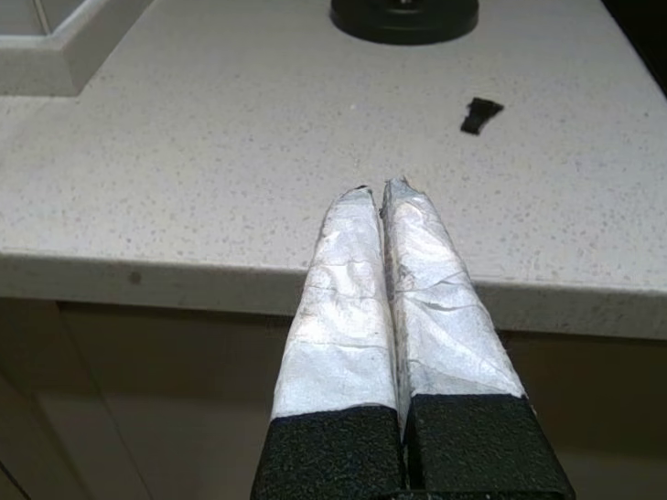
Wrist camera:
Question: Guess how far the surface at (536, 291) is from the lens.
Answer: roughly 32.4 cm

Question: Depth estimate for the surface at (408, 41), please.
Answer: roughly 52.8 cm

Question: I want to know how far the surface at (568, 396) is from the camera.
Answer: roughly 41.6 cm

